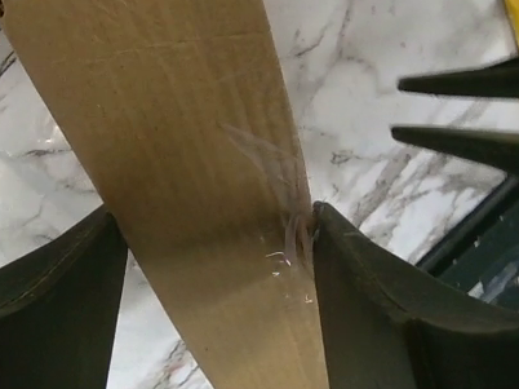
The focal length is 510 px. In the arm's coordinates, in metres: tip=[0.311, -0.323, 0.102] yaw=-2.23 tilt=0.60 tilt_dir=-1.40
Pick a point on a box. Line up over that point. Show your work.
Box: pixel (131, 12)
Where the gripper would land: (218, 208)
Error right in the image ~ -0.024 m
Error up in the image ~ 0.062 m
Image right, in the arm's axes = (cos(yaw), sin(yaw)) = (cos(-2.23), sin(-2.23)) = (-0.612, -0.790)
Image up, in the arm's axes = (-sin(yaw), cos(yaw)) = (0.790, -0.612)
Move = error right * image right + error up * image up = -0.024 * (-0.612, -0.790) + 0.062 * (0.790, -0.612) = (0.064, -0.019) m
Goal = tip + move = (0.311, -0.323) + (0.064, -0.019) = (0.375, -0.342) m
Length of the move = sqrt(0.064**2 + (-0.019)**2) = 0.067 m
Lined up already (within 0.02 m)? 0.067 >= 0.02, so no
